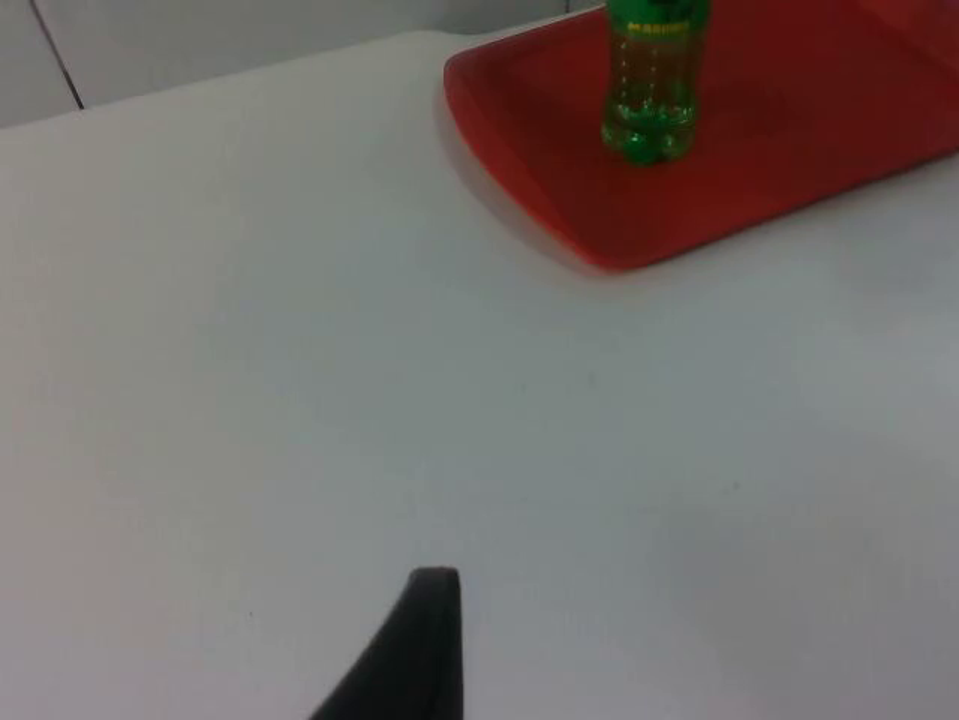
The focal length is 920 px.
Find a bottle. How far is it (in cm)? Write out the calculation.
Location: (657, 33)
Edge pixels: (612, 80), (696, 83)
Apparent span = sqrt((696 - 612)^2 + (83 - 80)^2) = 84 px
Actual span ≈ 5.2 cm
Depth = focal length * actual span / apparent span = 920 * 5.2 / 84 = 57.0 cm
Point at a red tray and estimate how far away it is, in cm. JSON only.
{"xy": [827, 96], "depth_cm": 65.2}
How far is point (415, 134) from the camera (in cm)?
66.1
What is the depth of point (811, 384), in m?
0.495
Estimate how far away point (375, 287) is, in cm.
56.4
